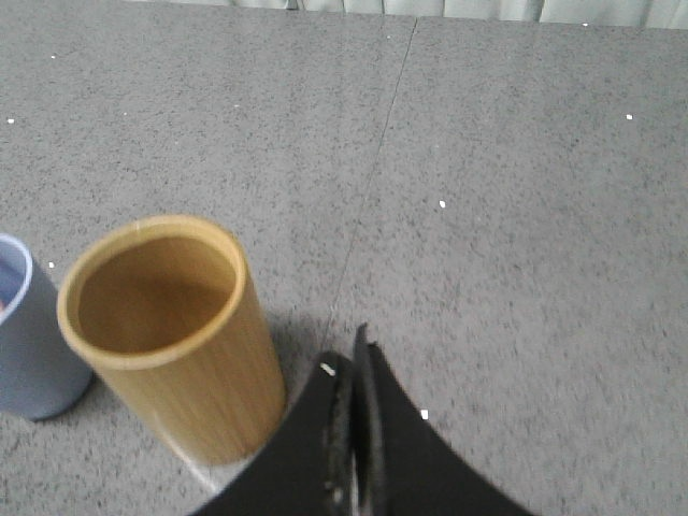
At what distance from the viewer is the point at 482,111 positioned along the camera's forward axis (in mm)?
507

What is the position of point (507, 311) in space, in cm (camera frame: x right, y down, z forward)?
(11.5, 4.5, 36.4)

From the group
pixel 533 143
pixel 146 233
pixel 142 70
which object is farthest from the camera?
pixel 142 70

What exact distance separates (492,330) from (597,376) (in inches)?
2.62

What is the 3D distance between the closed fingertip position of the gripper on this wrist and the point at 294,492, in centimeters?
5.2

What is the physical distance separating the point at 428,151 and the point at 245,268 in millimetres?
283

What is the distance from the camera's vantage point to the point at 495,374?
335 millimetres

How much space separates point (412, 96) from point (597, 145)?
177mm

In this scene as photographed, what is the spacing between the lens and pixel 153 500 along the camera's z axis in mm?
299

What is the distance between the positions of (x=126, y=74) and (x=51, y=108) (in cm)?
8.6

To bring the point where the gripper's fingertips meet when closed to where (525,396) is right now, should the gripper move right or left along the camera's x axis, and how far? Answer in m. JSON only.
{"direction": "right", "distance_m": 0.110}

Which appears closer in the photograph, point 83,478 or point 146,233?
point 146,233

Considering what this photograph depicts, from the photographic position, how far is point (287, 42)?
610 mm

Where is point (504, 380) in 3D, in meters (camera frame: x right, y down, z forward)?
(0.103, 0.084, 0.333)

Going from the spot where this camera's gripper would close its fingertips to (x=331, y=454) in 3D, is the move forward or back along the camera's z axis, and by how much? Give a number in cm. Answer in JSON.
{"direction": "back", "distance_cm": 4.2}

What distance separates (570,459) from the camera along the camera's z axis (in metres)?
0.300

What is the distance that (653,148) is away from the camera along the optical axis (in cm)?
45.9

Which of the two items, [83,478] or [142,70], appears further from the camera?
[142,70]

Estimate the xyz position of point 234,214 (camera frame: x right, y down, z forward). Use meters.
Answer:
(-0.088, -0.026, 0.439)

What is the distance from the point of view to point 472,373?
13.25 inches

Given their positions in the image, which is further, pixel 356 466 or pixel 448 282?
pixel 448 282

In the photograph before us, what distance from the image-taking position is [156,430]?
0.272 metres

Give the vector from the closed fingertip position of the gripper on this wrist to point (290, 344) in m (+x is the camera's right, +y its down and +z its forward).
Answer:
(-0.037, 0.035, 0.241)

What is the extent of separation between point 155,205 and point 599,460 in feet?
1.221

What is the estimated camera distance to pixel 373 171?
1.519 feet

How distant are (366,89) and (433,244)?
214mm

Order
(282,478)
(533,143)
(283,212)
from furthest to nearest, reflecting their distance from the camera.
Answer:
(533,143) > (283,212) > (282,478)
